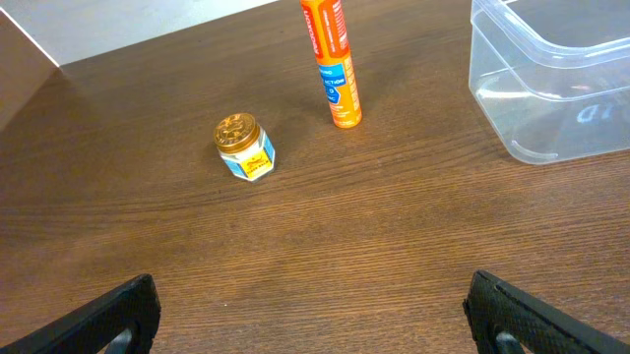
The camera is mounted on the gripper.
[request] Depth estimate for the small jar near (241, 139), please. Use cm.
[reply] The distance from the camera to the small jar near (241, 139) is 26.1 centimeters.
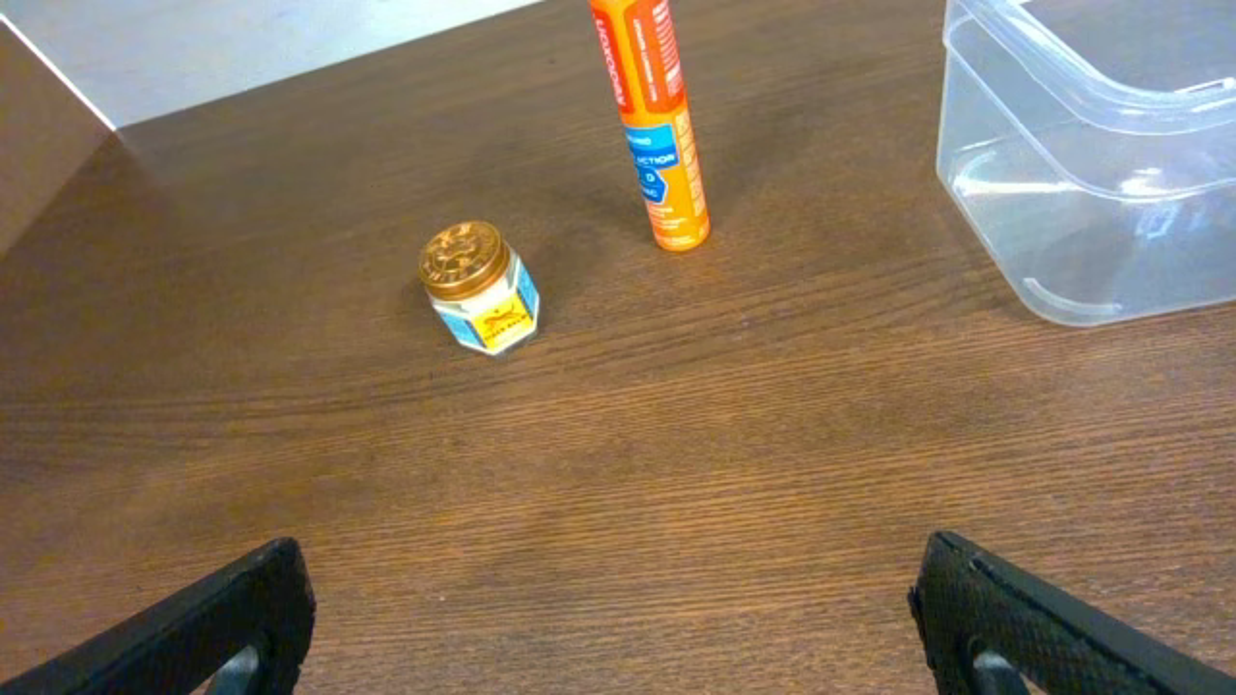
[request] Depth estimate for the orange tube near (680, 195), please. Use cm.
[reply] The distance from the camera to the orange tube near (680, 195) is 28.2 centimeters.
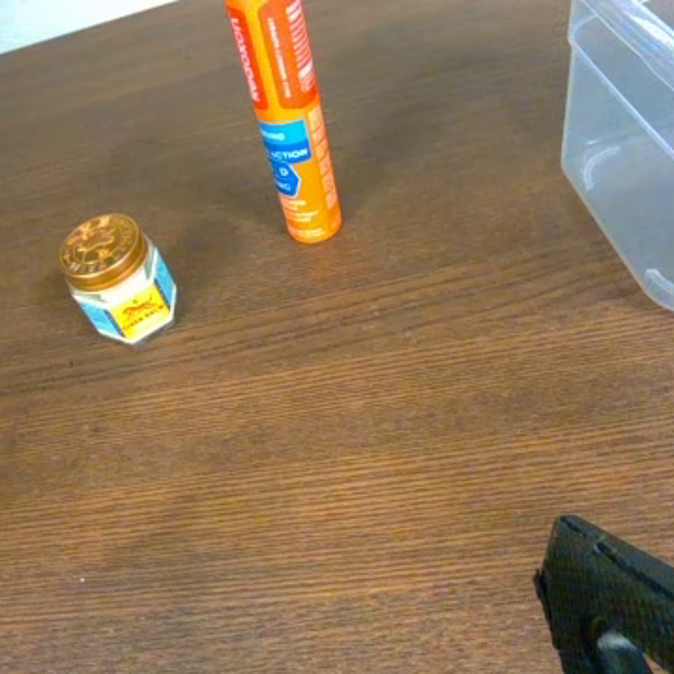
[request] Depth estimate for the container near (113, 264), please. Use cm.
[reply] The distance from the camera to the container near (113, 264) is 26.1 centimeters.
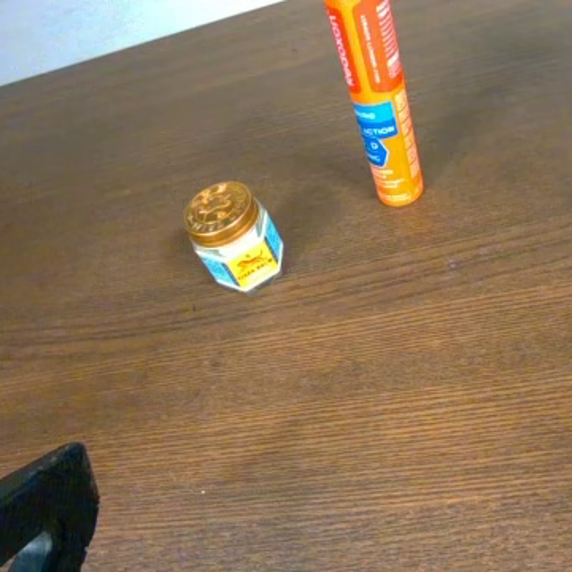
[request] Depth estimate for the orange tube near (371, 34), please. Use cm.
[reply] The distance from the camera to the orange tube near (371, 34) is 22.7 centimeters.
